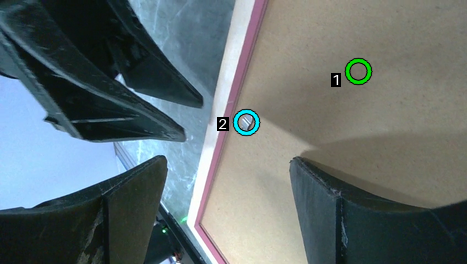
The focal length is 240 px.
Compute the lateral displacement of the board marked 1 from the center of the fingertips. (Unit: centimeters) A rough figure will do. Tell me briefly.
6 cm right or so.
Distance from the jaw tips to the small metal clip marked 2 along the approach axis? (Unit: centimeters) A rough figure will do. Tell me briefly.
Looks like 4 cm.
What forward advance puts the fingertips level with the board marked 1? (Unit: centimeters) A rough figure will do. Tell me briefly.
That'd be 1 cm.
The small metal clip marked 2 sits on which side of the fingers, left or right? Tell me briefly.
Right, I think.
